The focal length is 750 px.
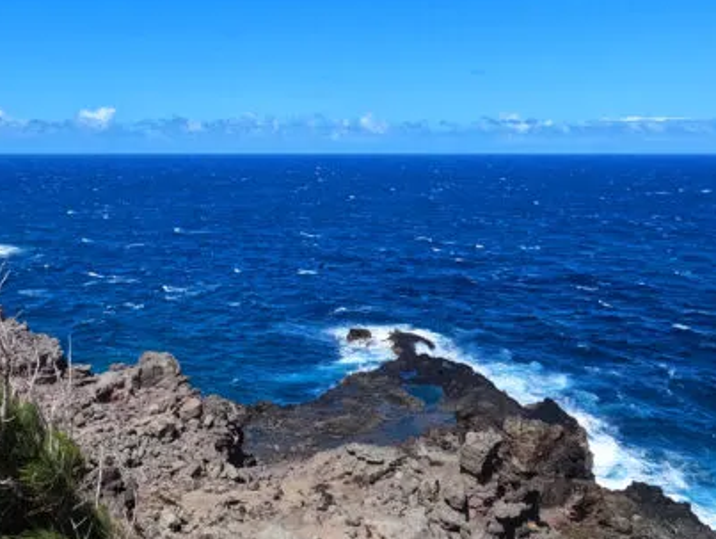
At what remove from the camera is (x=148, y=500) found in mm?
28070

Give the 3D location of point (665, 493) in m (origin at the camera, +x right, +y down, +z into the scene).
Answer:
(15.16, 11.00, 37.06)

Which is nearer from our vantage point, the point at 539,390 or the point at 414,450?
the point at 414,450

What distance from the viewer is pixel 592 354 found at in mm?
56414

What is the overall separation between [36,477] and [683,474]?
116ft

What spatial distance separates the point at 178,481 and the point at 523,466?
1572 cm

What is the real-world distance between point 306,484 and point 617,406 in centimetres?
2308

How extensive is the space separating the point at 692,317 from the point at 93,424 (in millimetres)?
50752

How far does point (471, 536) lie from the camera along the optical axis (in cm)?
2968

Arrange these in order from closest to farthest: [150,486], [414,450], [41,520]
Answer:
[41,520]
[150,486]
[414,450]

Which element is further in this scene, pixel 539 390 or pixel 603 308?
pixel 603 308

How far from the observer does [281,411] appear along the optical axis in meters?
46.2

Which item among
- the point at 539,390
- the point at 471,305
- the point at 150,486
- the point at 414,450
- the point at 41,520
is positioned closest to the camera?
the point at 41,520

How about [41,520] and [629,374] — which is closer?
[41,520]

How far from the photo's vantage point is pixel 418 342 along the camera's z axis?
58632 mm

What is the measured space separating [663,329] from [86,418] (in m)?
45.4

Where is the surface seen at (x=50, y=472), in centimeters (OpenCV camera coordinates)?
(-526, 347, 1357)

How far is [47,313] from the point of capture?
65.4 meters

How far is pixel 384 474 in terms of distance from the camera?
34450 mm

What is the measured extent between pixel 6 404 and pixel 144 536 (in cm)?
1266

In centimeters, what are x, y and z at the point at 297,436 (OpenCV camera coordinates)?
(-332, 935, 4336)

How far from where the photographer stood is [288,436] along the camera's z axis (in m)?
43.3

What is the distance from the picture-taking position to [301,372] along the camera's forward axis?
178 feet
